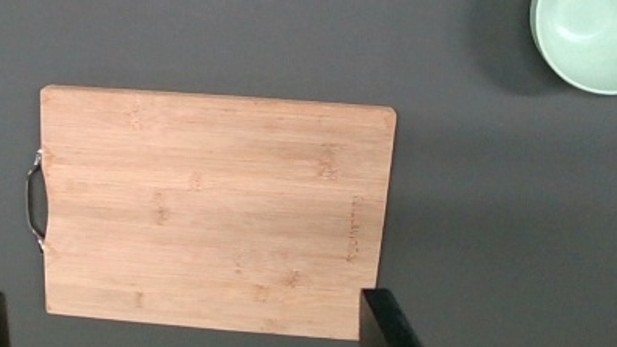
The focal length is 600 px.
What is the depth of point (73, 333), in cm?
63.3
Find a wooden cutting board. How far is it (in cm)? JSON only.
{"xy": [207, 210], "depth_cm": 58.0}
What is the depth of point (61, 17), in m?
0.560
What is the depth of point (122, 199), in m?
0.585
